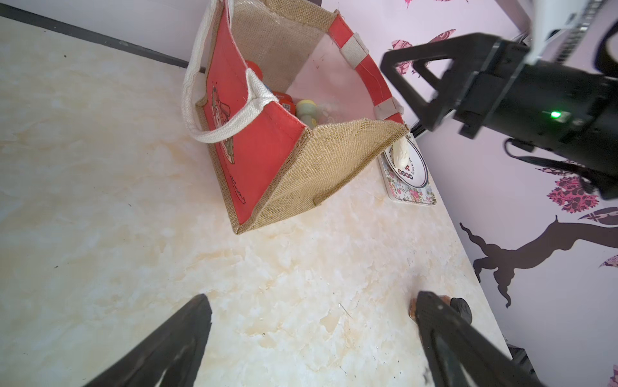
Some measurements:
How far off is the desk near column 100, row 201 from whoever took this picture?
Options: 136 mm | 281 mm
281 mm
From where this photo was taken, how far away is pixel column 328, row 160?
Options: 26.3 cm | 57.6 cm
26.3 cm
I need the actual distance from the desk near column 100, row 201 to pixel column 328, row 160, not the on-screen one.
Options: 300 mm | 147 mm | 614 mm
300 mm
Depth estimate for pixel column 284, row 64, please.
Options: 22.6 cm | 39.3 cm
39.3 cm
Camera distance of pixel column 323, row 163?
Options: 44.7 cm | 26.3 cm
26.3 cm
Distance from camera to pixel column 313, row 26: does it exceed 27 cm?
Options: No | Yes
Yes
